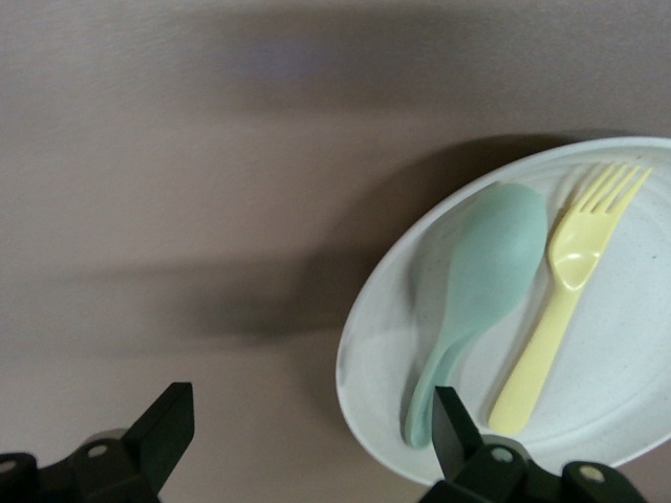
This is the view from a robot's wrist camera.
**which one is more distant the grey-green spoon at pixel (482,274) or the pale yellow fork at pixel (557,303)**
pale yellow fork

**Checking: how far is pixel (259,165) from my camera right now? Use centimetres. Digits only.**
15.7

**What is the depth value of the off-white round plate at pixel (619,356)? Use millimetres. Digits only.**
218

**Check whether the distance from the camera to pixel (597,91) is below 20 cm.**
Yes.

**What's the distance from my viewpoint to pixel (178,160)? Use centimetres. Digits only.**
15.4

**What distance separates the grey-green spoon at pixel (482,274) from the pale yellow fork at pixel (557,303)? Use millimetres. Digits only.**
55

